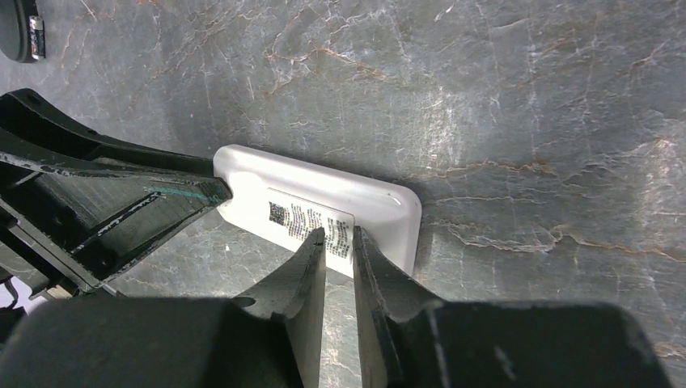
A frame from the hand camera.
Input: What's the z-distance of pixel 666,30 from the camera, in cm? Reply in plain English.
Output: The depth at pixel 666,30 is 9.7 centimetres.
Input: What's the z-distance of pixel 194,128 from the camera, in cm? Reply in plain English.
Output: Looking through the camera, pixel 194,128 is about 24.1 centimetres away.
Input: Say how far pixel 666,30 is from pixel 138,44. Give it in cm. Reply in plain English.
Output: Taking depth into account, pixel 666,30 and pixel 138,44 are 29.5 centimetres apart.
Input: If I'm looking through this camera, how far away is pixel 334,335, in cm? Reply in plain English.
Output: From the viewpoint of this photo, pixel 334,335 is 21.2 centimetres away.
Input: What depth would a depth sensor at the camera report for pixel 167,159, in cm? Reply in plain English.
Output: Seen from the camera, pixel 167,159 lies at a depth of 20.9 centimetres.
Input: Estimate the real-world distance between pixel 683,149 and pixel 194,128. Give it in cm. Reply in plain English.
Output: Measured point to point, pixel 683,149 and pixel 194,128 are 24.7 centimetres apart.
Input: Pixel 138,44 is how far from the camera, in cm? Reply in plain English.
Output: Pixel 138,44 appears at a camera distance of 25.6 centimetres.
